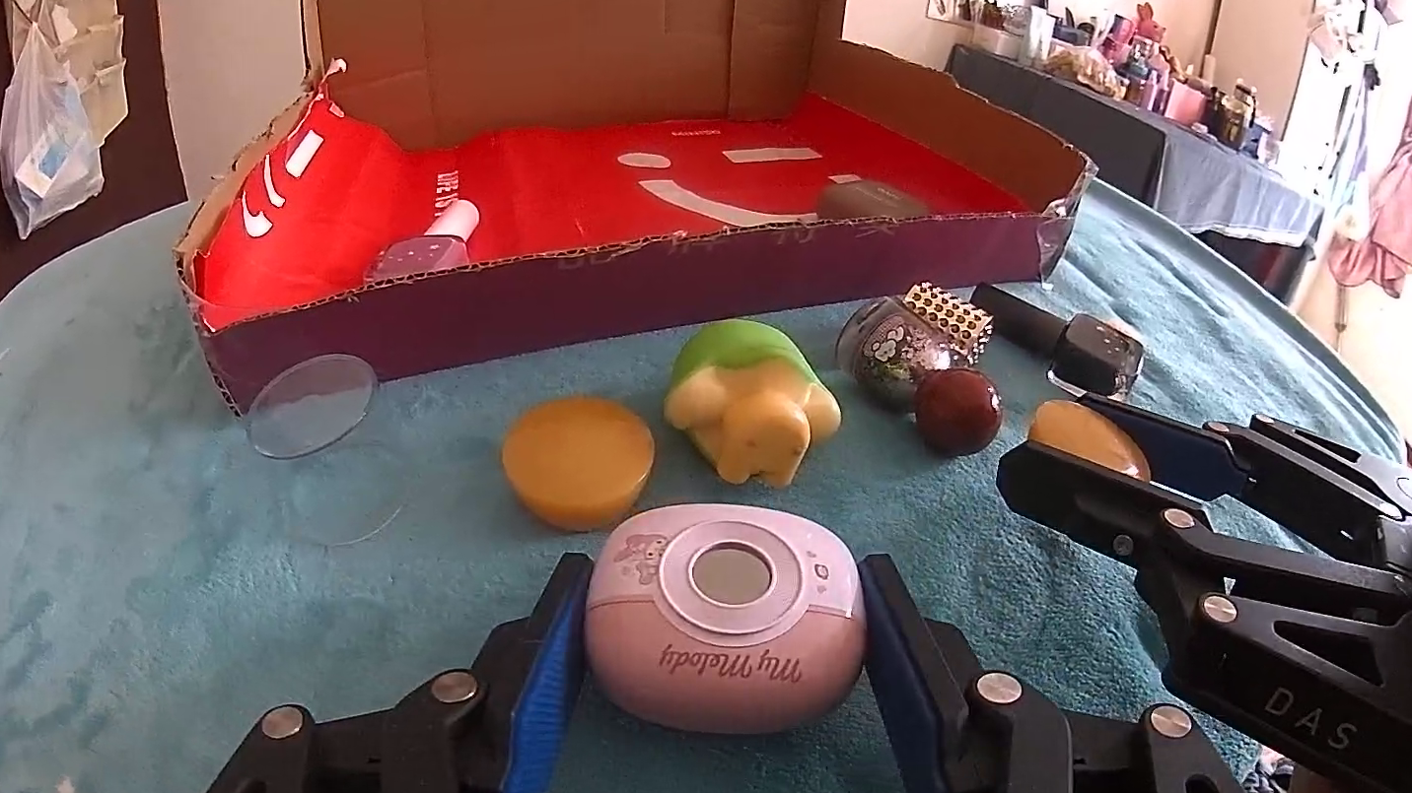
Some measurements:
The green turtle toy at pixel (746, 396) has a depth from the camera of 14.7 cm.
Side to side, the width of the green turtle toy at pixel (746, 396) is about 4.3 cm.
